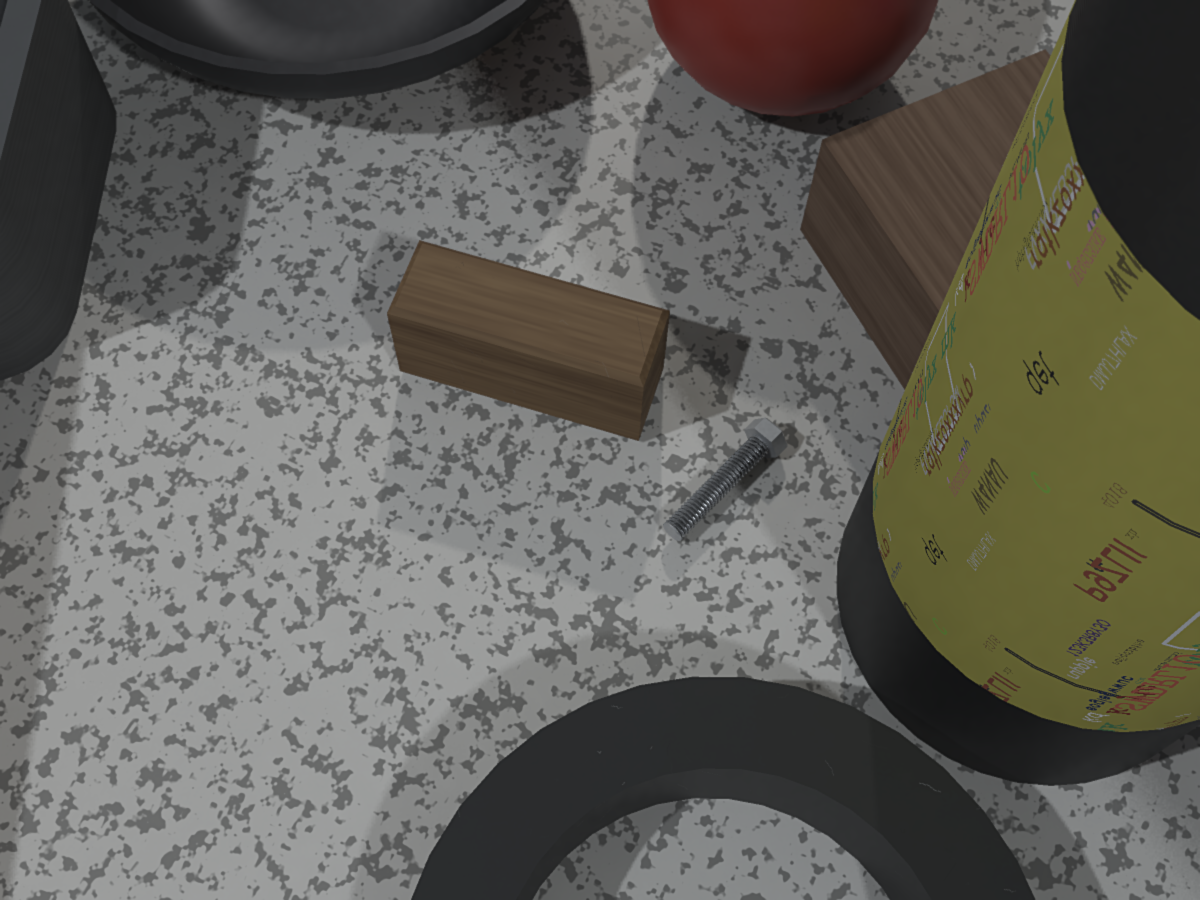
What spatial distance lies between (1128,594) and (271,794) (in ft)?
0.524

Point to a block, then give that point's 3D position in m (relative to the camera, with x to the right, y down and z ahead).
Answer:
[529, 339], at (-0.014, -0.021, 0.284)

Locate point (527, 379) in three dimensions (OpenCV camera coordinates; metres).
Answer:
(-0.015, -0.014, 0.294)

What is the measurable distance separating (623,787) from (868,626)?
5.5 cm

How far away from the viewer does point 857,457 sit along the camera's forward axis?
11.96 inches

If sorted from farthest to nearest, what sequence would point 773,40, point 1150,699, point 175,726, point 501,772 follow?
point 773,40 → point 175,726 → point 501,772 → point 1150,699

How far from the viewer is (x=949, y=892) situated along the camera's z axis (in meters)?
0.243

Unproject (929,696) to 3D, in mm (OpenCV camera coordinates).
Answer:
(59, 44, 260)

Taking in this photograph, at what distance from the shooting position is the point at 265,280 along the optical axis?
320 mm

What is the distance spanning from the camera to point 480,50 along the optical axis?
12.46 inches

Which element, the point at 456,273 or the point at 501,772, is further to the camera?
the point at 456,273

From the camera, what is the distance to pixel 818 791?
0.250 metres

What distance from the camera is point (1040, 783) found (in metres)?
0.274

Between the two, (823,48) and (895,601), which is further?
(823,48)

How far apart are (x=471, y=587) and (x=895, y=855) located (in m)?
0.096

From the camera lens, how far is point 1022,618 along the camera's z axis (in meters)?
0.214

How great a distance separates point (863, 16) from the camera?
297 millimetres

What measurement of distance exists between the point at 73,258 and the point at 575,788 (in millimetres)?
159
